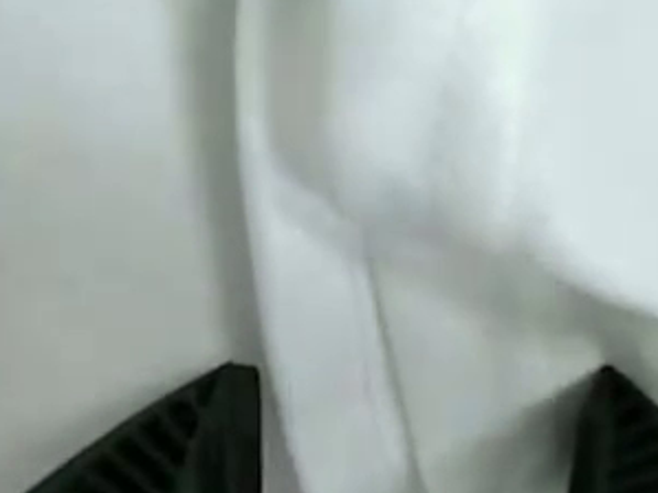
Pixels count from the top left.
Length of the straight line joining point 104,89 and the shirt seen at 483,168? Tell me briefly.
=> ~45 millimeters
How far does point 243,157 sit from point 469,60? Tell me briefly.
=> Best guess: 31 millimeters.
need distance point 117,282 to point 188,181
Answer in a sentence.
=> I get 16 millimeters.
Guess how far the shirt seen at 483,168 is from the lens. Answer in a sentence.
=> It's 108 millimeters away.
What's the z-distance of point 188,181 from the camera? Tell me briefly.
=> Maybe 122 millimeters.
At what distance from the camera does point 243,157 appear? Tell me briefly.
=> Looks like 121 millimeters.
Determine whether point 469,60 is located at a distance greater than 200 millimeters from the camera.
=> No
